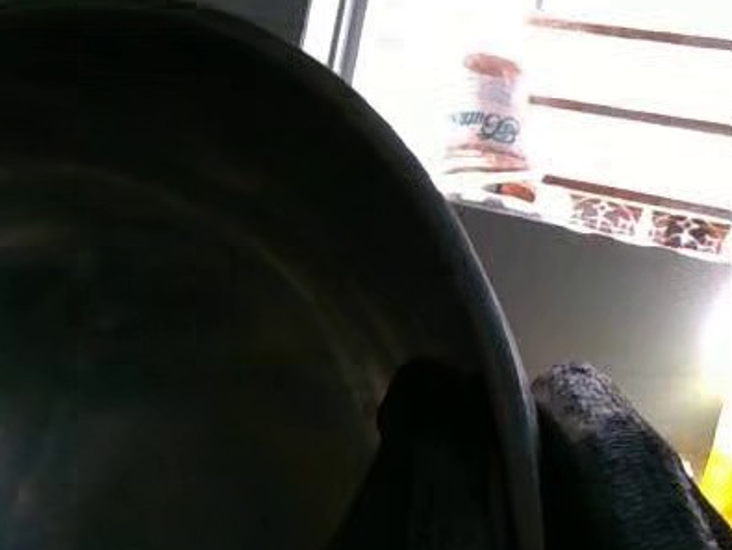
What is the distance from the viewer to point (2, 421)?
0.14 metres

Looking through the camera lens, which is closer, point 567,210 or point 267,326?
point 267,326

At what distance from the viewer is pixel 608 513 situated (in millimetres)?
64

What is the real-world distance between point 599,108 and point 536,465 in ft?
2.91

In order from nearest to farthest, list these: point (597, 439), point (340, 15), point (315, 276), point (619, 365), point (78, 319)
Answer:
point (597, 439) → point (315, 276) → point (78, 319) → point (619, 365) → point (340, 15)

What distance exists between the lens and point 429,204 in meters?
0.08

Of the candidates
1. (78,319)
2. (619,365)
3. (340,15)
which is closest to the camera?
(78,319)

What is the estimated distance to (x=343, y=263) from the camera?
117 millimetres

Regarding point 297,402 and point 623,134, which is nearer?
point 297,402

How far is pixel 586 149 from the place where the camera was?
893 mm

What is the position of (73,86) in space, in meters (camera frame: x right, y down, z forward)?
(-0.045, -0.029, 0.123)

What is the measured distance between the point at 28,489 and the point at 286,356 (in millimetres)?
57

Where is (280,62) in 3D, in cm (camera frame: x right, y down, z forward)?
(-1.0, -2.6, 9.4)

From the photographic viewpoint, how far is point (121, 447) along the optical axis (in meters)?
0.14

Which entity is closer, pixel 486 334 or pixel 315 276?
pixel 486 334

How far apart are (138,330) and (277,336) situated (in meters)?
0.03

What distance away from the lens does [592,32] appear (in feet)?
2.88

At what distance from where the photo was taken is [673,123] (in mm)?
854

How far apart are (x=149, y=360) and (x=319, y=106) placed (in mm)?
66

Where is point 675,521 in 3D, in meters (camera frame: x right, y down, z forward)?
(0.027, 0.021, 0.061)

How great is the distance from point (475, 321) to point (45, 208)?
0.09 m

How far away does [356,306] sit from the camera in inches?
4.64

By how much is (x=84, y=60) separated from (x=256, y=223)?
0.03 m
